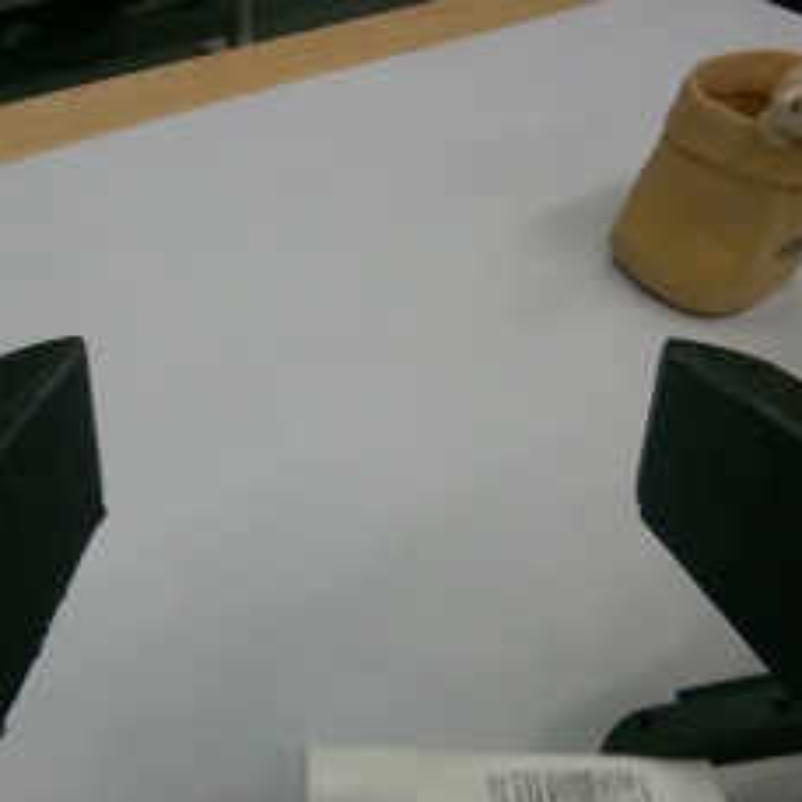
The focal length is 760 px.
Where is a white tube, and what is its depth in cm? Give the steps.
Location: (386, 796)
Endpoints: (309, 793), (719, 793)
Apparent span = 719 - 309 = 410 px
Physical span: about 8.6 cm
Depth = focal length * physical span / apparent span = 760 * 8.6 / 410 = 15.9 cm
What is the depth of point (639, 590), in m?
0.227
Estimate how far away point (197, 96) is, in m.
0.463
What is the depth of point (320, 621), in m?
0.217
